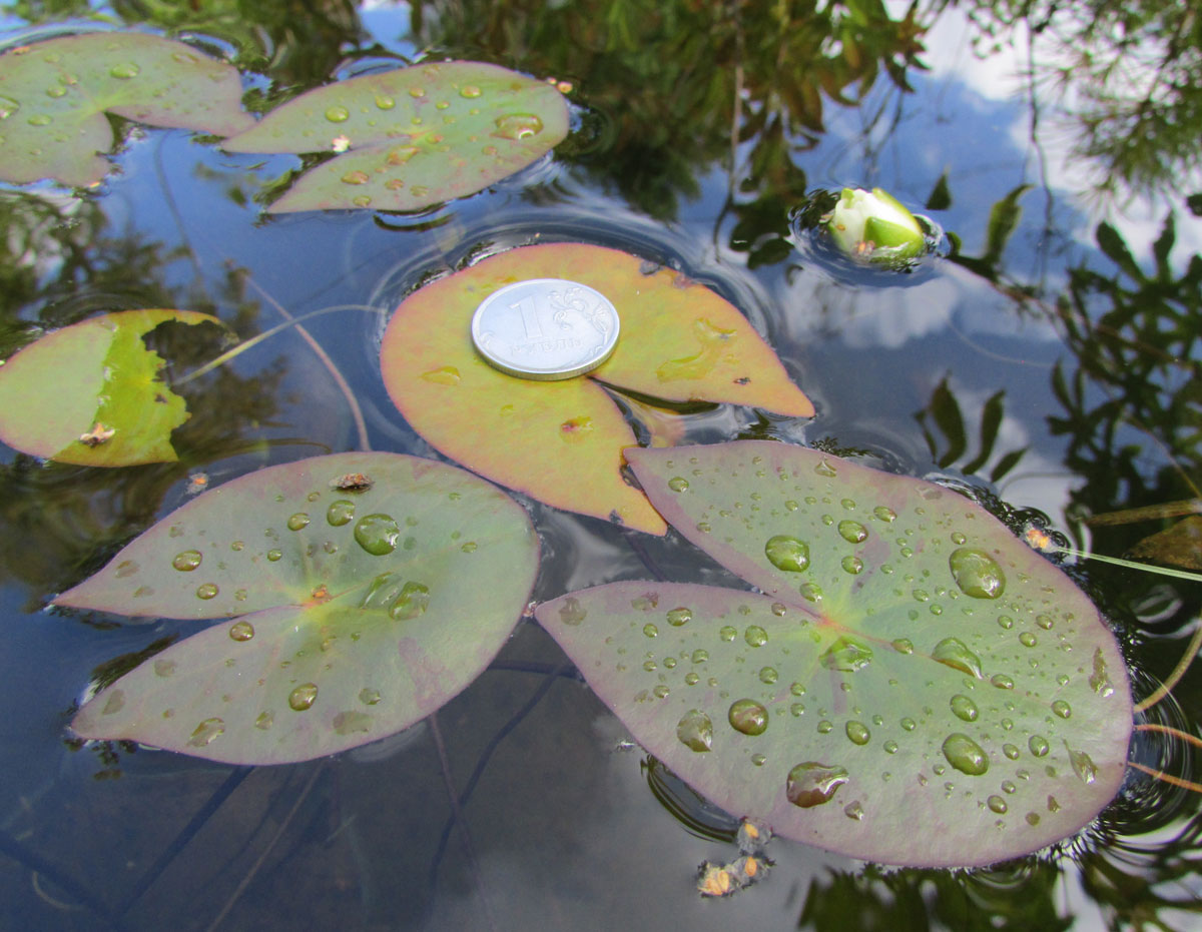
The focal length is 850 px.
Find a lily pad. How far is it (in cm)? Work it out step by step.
Pixel: (858, 662)
Edges: (555, 600), (1123, 768)
Span in the image = sqrt((1123 - 555)^2 + (768 - 600)^2) = 592 px
Actual span ≈ 6.4 cm
Distance from the camera = focal length * actual span / span in the image = 850 * 6.4 / 592 = 9.2 cm
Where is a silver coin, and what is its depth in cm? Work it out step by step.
Pixel: (546, 329)
Edges: (471, 329), (618, 328)
Span in the image = sqrt((618 - 471)^2 + (329 - 328)^2) = 147 px
Actual span ≈ 2.1 cm
Distance from the camera = focal length * actual span / span in the image = 850 * 2.1 / 147 = 12.1 cm
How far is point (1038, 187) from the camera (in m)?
0.157
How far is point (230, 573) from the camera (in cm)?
9.7
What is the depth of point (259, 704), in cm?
8.8
